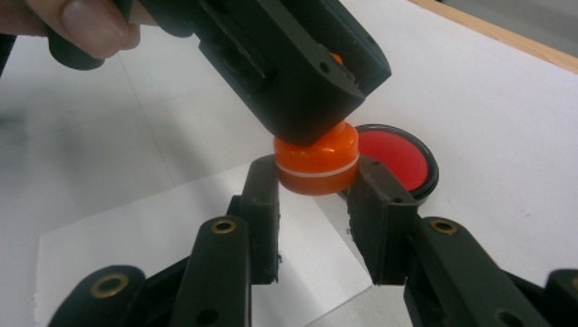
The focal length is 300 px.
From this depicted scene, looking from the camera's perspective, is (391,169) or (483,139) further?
(483,139)

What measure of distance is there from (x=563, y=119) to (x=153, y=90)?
1.140ft

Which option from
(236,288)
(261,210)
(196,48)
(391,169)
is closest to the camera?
(236,288)

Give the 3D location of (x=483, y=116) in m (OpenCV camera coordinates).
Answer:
(0.162, -0.039, 0.246)

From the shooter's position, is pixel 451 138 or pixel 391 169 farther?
pixel 451 138

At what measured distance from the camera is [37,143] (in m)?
0.208

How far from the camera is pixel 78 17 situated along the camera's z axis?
0.096 metres

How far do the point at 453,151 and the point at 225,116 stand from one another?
0.173 meters

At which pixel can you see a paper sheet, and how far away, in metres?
(137, 230), 0.165 metres

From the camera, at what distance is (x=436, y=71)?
0.957 ft

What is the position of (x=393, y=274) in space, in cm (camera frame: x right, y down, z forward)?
(2.7, 2.9, 7.7)

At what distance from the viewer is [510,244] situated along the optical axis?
0.166 metres

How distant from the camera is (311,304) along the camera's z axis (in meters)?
0.142

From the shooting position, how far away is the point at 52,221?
6.62 inches

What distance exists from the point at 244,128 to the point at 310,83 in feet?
0.547

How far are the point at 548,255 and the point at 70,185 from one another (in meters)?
0.284

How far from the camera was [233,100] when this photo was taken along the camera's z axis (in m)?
0.249

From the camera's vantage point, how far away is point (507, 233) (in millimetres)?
171
